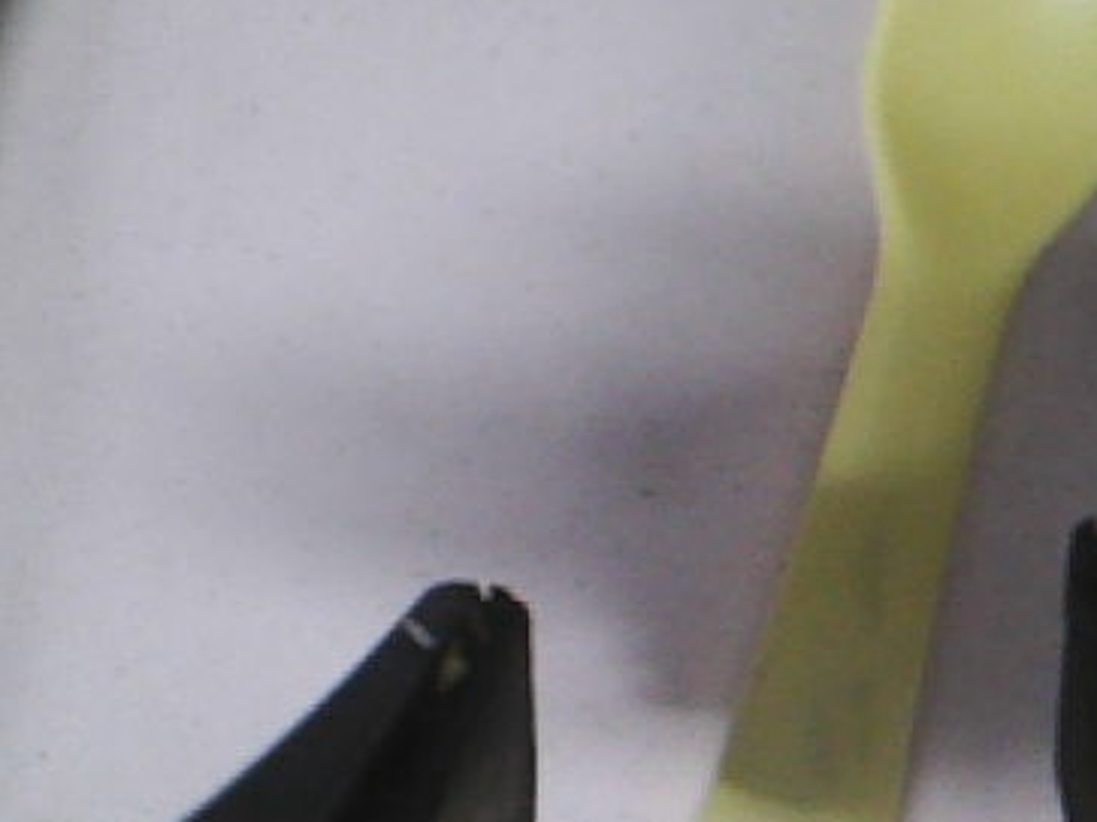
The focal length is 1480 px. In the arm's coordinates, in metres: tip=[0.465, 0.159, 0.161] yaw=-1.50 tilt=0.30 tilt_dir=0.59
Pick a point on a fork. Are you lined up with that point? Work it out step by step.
Fork: pixel (1025, 16)
Spot straight below the gripper: (833, 587)
Error right in the picture: about 0.018 m
Error up in the picture: about 0.053 m
Picture right, in the arm's axes = (cos(yaw), sin(yaw)) = (cos(-1.50), sin(-1.50)) = (0.071, -0.997)
Picture up, in the arm's axes = (-sin(yaw), cos(yaw)) = (0.997, 0.071)
Move = error right * picture right + error up * picture up = 0.018 * (0.071, -0.997) + 0.053 * (0.997, 0.071) = (0.054, -0.014) m
Target = tip + move = (0.465, 0.159) + (0.054, -0.014) = (0.519, 0.145) m
Distance to move = sqrt(0.054^2 + (-0.014)^2) = 0.056 m
Lined up (within 0.02 m)? 0.056 >= 0.02, so no
